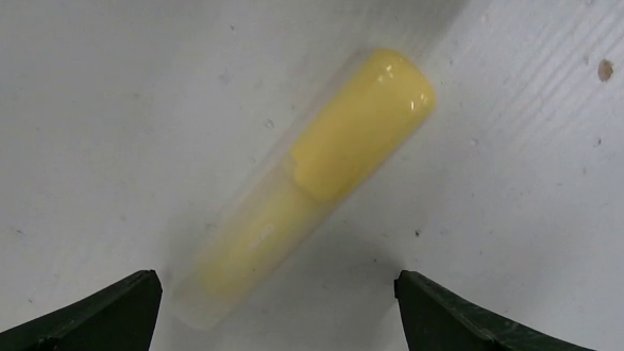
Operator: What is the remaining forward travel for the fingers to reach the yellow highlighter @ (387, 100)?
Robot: ~1.8 centimeters.
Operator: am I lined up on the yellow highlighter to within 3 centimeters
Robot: Nope.
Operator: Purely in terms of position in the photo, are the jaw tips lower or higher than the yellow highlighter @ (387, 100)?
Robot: Lower.
